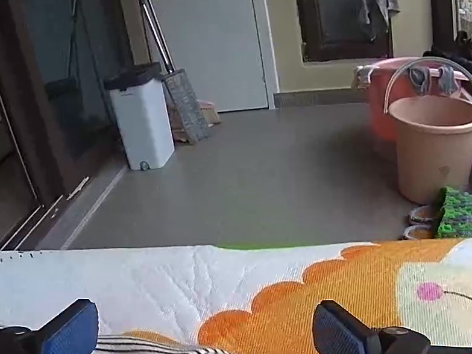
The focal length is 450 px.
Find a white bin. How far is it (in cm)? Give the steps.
Position in the image: (137, 94)
Opposite edges: (129, 70), (159, 167)
Size in the image = sqrt((159 - 129)**2 + (167 - 70)**2) = 102 px
True size ~ 39.9 cm
Depth = focal length * true size / size in the image = 450 * 39.9 / 102 = 176.0 cm
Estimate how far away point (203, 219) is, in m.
1.431
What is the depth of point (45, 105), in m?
1.443
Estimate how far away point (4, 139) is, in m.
2.076
